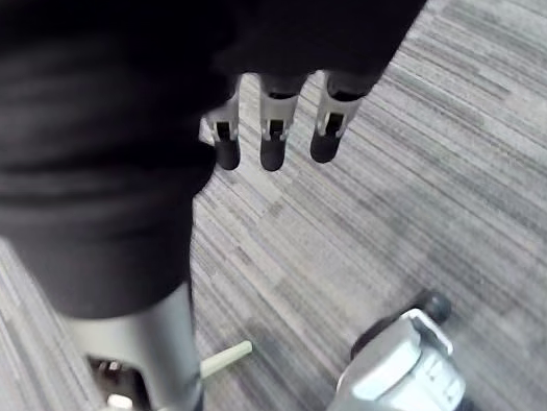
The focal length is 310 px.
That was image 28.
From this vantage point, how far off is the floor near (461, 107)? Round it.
The floor near (461, 107) sits about 23 in away.

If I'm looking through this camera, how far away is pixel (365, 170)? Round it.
About 24 in.

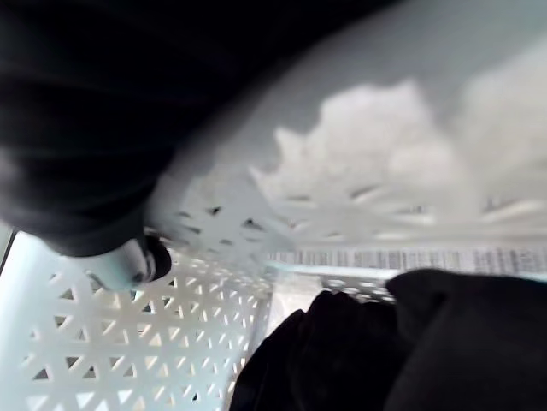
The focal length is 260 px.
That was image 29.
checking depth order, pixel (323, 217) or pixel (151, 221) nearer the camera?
Pixel (323, 217) is nearer the lens.

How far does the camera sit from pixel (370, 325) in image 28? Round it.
22 in.

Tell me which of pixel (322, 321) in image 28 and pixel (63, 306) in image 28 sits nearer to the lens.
The nearer one is pixel (63, 306) in image 28.

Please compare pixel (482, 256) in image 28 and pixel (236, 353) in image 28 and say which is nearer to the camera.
Pixel (482, 256) in image 28 is nearer.

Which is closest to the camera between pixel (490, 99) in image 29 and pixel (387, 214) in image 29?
Looks like pixel (490, 99) in image 29.

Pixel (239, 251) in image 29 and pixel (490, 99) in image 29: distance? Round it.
It comes to 4 in.

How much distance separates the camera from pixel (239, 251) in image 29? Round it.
The depth is 4 in.

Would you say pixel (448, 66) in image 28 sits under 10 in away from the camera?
no

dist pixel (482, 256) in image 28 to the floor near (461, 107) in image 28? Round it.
Roughly 10 in.

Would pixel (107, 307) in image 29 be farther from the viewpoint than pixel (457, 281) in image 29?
yes

